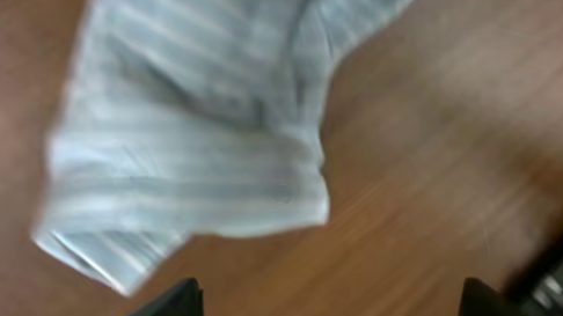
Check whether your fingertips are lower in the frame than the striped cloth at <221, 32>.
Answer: yes
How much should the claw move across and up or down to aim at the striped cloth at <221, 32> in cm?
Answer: left: 5, up: 5
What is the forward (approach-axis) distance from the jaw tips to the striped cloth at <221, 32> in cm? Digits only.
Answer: 10
